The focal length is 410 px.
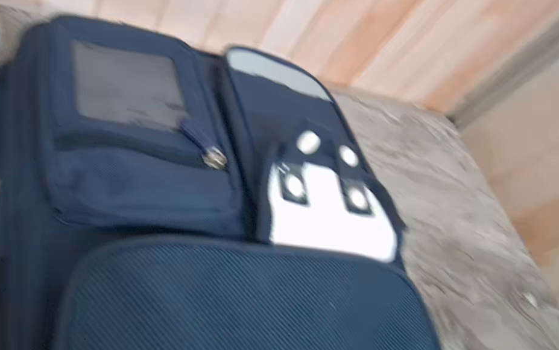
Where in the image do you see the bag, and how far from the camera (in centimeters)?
(239, 341), 19.7 centimeters

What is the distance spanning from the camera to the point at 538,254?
787 millimetres

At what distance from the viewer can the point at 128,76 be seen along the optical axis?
26.8cm

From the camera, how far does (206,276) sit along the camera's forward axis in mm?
202

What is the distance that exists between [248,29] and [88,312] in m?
0.47

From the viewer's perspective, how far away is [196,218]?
0.23 metres

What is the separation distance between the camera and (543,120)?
2.629 ft

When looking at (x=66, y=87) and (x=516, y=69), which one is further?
(x=516, y=69)

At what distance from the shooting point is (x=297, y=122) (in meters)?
0.33

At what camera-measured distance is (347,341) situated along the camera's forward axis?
239mm

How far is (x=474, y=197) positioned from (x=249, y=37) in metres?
0.43

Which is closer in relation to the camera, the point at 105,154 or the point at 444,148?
the point at 105,154

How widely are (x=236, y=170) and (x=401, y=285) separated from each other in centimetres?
13.0

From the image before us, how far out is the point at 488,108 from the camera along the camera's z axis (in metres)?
0.86

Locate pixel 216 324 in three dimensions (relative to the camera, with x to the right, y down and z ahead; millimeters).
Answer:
(-32, 69, 194)

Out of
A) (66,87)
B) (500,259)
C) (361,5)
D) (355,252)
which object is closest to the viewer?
(66,87)

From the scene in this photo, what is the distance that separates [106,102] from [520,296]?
61.2 centimetres

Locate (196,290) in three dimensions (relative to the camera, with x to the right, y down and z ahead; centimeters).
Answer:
(-4.3, 5.4, 19.6)
